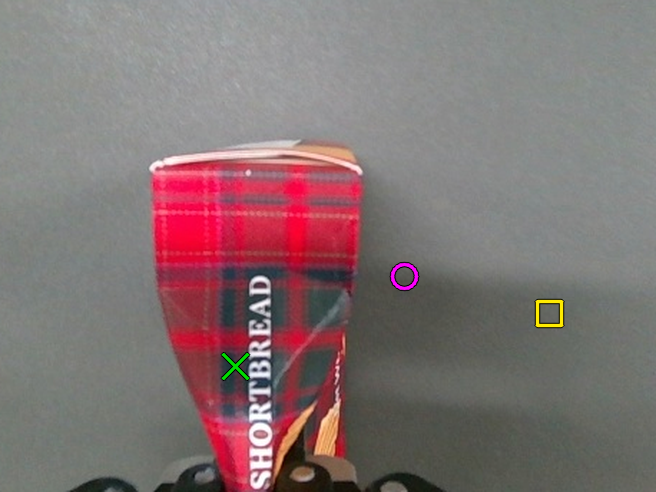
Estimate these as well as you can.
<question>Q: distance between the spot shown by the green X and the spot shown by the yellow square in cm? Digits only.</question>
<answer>15.6</answer>
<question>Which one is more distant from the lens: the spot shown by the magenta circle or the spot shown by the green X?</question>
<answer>spot shown by the magenta circle</answer>
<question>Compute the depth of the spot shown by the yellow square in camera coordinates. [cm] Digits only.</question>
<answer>22.6</answer>
